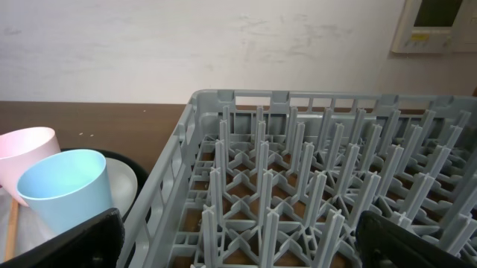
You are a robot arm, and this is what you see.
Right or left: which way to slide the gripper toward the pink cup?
left
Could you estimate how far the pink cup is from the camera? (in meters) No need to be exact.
0.27
